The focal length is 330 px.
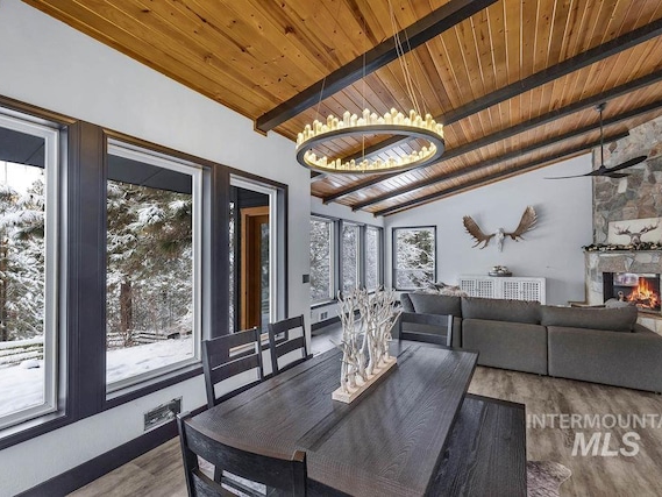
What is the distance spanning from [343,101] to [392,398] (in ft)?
9.29

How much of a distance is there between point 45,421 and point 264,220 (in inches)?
115

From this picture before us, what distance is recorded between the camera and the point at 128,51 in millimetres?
2219

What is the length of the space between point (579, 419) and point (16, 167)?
4.54 m

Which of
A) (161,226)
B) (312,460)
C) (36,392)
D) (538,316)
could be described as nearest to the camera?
(312,460)

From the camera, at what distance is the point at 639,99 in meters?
4.95

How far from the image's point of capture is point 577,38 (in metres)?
3.12

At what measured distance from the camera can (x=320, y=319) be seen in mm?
6625

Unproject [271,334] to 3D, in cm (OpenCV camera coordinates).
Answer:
(-39, 56, 217)

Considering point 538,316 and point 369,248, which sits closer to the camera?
point 538,316

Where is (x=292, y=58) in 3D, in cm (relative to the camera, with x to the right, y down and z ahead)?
(-30, -146, 255)

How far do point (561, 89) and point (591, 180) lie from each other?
4176 millimetres

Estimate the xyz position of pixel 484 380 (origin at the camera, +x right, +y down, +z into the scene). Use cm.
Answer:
(173, 149, 381)

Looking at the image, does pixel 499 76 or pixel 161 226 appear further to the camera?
pixel 499 76

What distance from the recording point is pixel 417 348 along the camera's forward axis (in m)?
2.35

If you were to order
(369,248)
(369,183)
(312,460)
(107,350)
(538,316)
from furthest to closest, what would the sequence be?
(369,248)
(369,183)
(538,316)
(107,350)
(312,460)

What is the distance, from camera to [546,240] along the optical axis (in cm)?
771

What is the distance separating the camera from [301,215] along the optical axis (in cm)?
411

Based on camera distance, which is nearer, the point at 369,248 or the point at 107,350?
the point at 107,350

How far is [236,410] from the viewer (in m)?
1.43

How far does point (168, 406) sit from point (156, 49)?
8.44 ft

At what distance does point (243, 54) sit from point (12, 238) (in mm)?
1895

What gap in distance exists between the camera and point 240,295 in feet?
13.7
